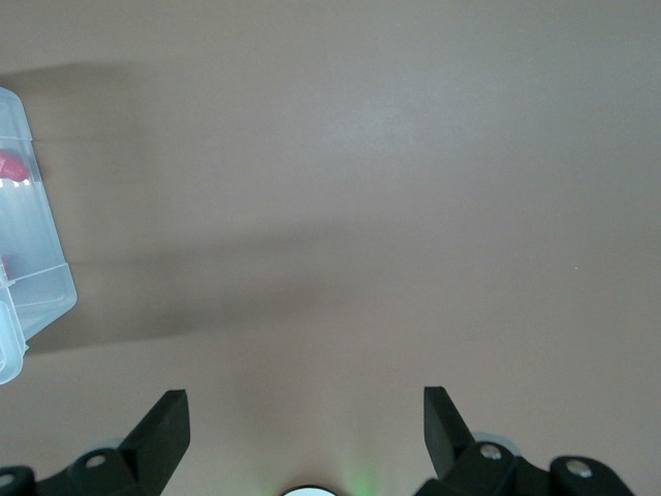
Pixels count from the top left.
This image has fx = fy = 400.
Please tell me the depth of the spot at pixel <468, 132> as seen from the camera.
Answer:
59.2 centimeters
is the spot at pixel <64, 461> nearer to camera compared to the spot at pixel <436, 190>
Answer:
no
Tell me the distance between the camera and the box located at <27, 280>.
Answer:
61.9 centimeters
From the camera, how far is the spot at pixel <241, 206>?
Answer:
61.5 centimeters
What's the depth to the spot at pixel <468, 347>?
Answer:
65.6 centimeters
How far from the camera would you say the spot at pixel <132, 255> is?
Answer:
63.1 centimeters
Camera-to-spot at pixel <186, 465> range?
Answer:
70.2 centimeters
Length of the straight line joining the spot at pixel <468, 347> and the box located at <27, 280>?
Answer:
71.1 centimeters
